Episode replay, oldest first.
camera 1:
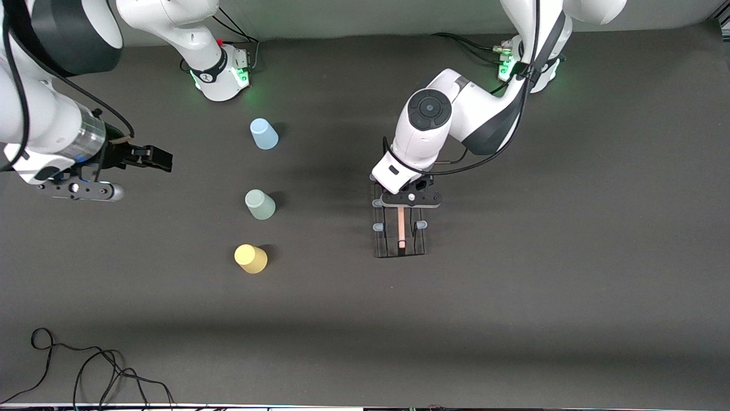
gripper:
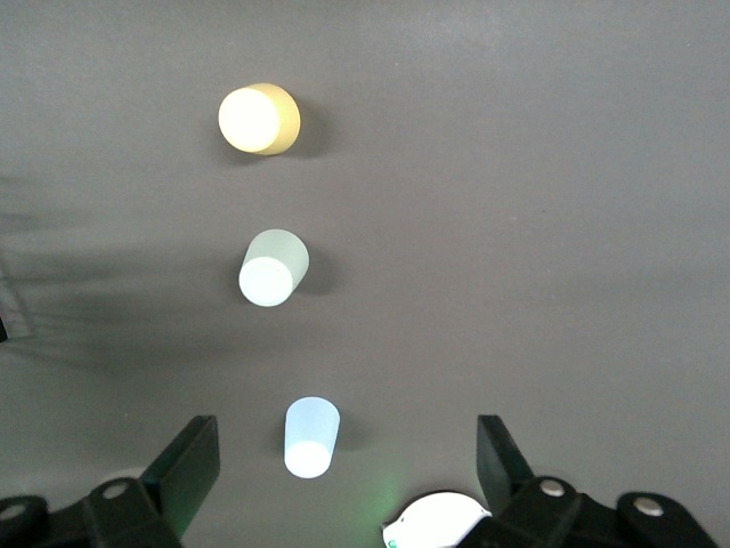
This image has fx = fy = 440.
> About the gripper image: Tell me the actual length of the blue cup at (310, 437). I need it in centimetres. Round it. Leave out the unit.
11
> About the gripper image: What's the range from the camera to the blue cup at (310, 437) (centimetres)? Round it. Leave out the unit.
55
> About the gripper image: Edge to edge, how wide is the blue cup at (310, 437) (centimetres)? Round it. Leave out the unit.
7
